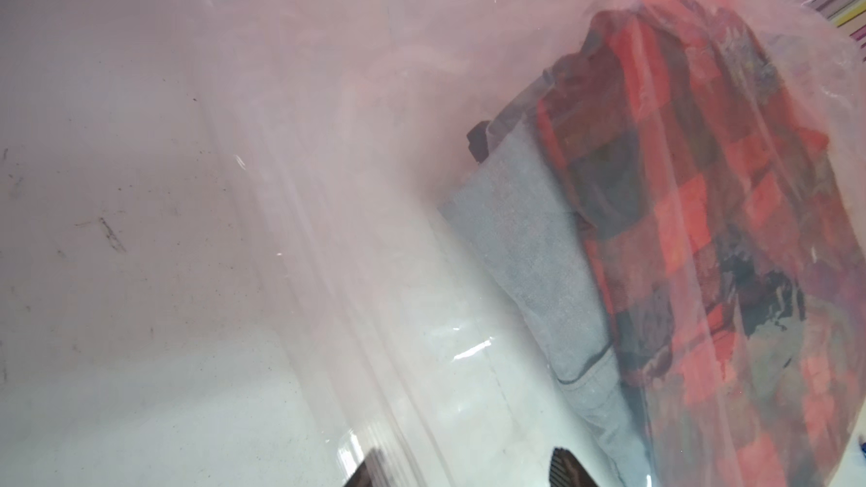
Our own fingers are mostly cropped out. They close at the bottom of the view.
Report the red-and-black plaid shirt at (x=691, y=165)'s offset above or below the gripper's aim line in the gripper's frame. Go 63 mm up.
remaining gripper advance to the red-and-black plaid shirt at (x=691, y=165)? Approximately 120 mm.
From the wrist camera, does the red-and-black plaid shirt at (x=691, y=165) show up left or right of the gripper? Right, no doubt.
